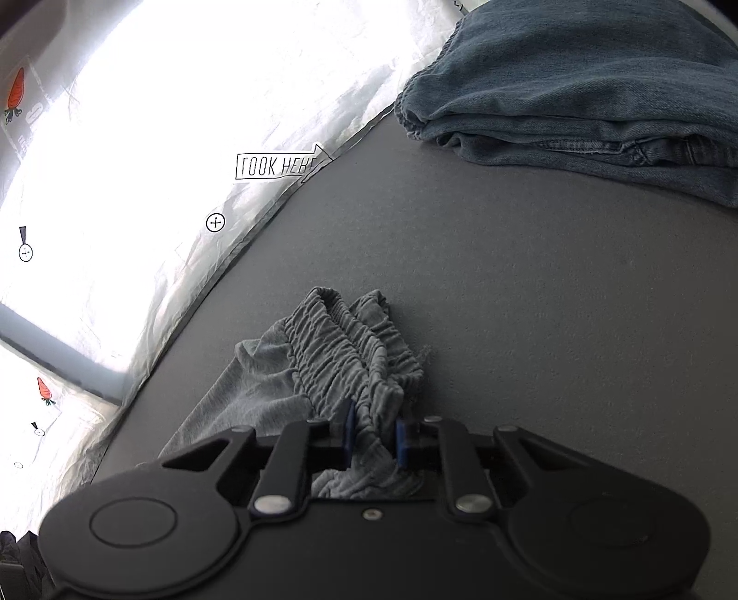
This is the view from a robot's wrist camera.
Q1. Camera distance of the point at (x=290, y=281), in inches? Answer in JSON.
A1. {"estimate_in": 12.9}

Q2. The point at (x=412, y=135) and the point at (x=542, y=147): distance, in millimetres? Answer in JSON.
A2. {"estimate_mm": 146}

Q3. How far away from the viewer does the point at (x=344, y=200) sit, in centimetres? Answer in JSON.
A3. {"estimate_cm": 34.8}

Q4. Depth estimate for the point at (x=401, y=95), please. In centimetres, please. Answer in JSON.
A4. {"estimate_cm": 27.6}

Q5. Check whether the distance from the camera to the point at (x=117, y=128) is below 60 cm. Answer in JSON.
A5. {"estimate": true}

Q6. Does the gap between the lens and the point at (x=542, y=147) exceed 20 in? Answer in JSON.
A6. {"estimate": false}

